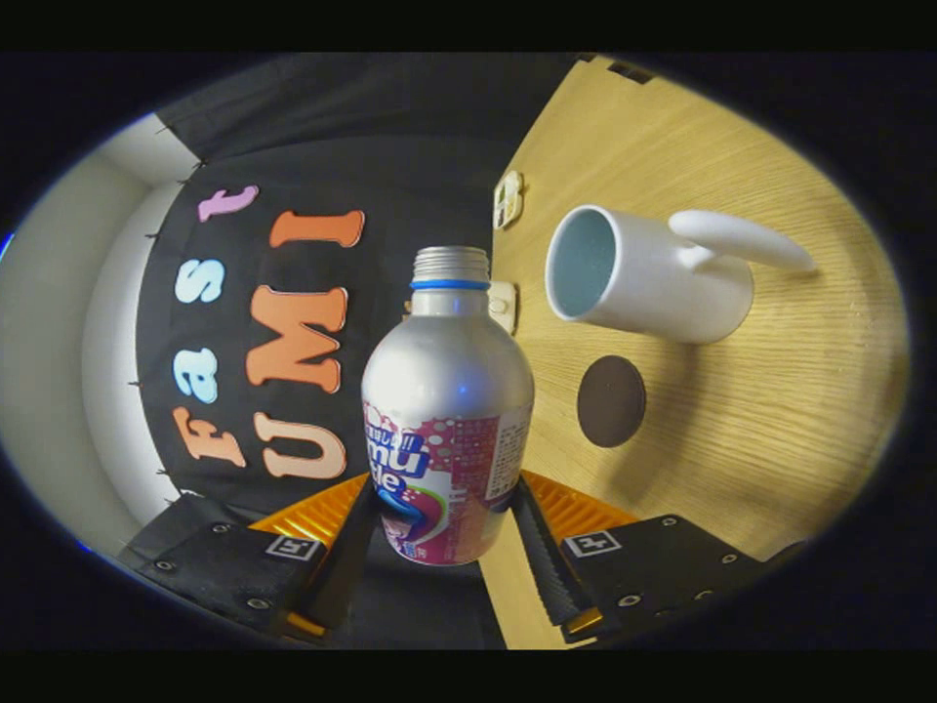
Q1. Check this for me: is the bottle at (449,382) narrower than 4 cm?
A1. No.

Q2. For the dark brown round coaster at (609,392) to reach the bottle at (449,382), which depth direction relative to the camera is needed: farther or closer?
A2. Closer.

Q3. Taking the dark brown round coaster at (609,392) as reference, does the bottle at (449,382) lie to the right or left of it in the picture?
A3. Left.

